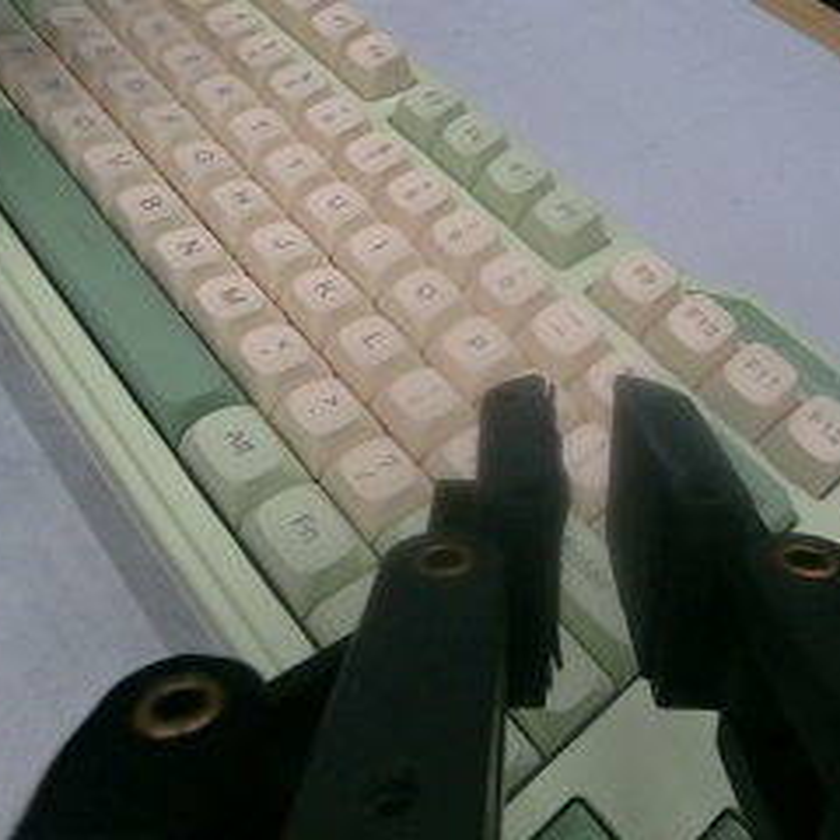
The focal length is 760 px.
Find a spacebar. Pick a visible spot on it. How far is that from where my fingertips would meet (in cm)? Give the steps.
Where the fingertips would meet: pixel (576, 464), depth ≈ 11.2 cm
Spacebar: pixel (169, 372), depth ≈ 15.9 cm
Ahead = object depth - fingertip depth = 15.9 - 11.2 = 4.7 cm
Right of the fingertips ≈ -8.1 cm
Down from the fingertips ≈ -1.6 cm
Total distance = sqrt(ahead^2 + right^2 + down^2) = sqrt(4.7^2 + (-8.1)^2 + (-1.6)^2) = 9.5 cm
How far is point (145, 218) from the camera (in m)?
0.182
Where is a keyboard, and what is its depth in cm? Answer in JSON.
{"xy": [274, 243], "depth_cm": 18.4}
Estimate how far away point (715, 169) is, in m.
0.296
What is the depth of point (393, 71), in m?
0.229
